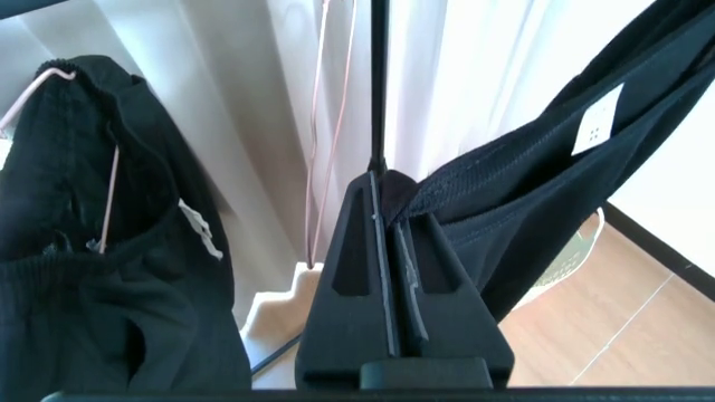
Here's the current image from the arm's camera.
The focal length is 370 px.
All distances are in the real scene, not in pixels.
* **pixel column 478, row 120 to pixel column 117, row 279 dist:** 1252 mm
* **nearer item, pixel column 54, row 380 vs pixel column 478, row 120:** pixel column 54, row 380
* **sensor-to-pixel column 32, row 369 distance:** 249 mm
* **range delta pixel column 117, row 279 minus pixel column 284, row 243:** -862 mm
